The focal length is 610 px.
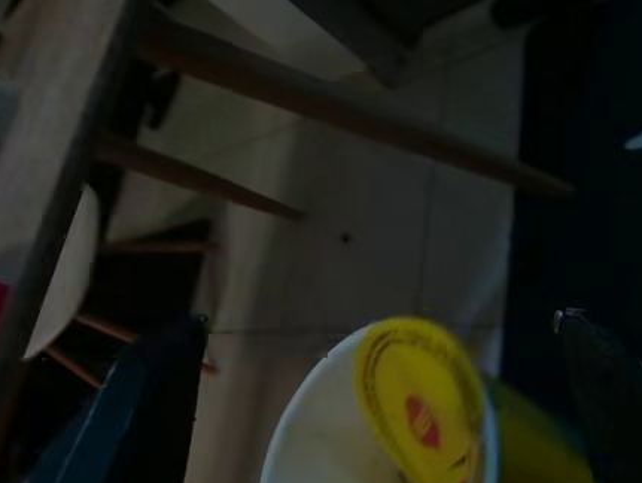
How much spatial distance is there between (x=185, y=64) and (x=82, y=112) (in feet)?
0.524

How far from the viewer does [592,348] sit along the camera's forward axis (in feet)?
0.306

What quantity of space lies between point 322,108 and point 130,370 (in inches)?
23.07

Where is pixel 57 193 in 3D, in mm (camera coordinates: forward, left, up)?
(409, 177, 33)

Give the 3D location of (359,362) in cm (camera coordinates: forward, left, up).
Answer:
(64.0, -4.2, -12.8)

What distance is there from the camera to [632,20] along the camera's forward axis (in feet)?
2.878

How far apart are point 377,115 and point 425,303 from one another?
37.1 centimetres

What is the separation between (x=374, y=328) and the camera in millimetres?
618

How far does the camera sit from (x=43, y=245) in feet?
1.323

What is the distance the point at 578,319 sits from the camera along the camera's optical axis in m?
0.101

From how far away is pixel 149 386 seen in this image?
3.14 inches

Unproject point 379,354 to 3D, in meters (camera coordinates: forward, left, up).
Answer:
(0.626, -0.061, -0.116)

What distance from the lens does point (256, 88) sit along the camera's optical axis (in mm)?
607

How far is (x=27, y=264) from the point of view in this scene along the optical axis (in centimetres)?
39.6

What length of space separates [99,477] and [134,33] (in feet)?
1.508

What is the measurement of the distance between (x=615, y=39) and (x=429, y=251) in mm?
420

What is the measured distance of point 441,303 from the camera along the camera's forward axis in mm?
925
